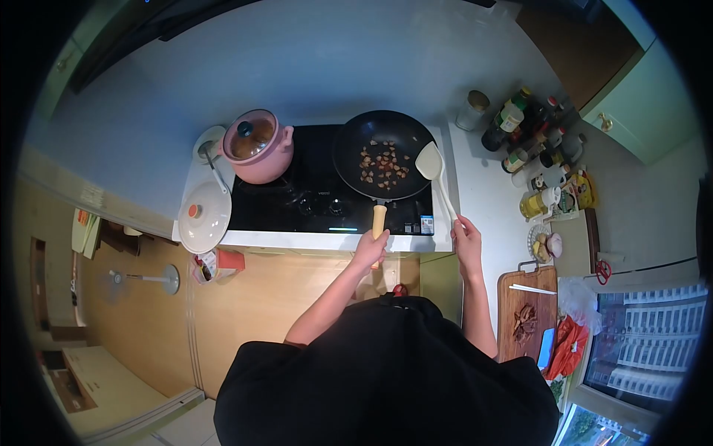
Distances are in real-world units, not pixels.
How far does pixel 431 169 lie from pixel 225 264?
1295 millimetres

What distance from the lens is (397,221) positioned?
2.528ft

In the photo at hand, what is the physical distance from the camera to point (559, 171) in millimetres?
544

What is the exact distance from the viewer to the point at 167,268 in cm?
137.9

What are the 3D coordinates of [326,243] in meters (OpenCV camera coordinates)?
(-0.116, 0.037, 0.766)

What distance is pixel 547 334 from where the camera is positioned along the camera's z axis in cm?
57.3

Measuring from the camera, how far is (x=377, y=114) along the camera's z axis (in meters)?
0.698

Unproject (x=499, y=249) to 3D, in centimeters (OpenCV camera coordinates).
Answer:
(47.0, 5.6, 68.2)

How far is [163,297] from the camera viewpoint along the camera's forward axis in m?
1.406

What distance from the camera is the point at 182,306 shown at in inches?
54.83

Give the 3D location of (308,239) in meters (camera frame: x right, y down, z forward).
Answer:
(-0.180, 0.022, 0.769)

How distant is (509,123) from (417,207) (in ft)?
1.454

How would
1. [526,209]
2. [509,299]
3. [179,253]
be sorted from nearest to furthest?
[509,299] → [526,209] → [179,253]

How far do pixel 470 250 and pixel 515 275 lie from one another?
0.337 metres

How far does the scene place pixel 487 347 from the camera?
15.37 inches

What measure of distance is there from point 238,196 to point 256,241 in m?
0.199

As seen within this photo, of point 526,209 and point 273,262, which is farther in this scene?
point 273,262

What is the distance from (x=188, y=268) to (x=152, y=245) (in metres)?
0.586

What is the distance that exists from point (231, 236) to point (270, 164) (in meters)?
0.323

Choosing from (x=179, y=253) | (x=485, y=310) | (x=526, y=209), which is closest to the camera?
(x=485, y=310)

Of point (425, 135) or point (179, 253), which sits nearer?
point (425, 135)

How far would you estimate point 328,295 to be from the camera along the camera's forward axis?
18.92 inches

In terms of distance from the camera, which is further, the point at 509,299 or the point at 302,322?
the point at 509,299
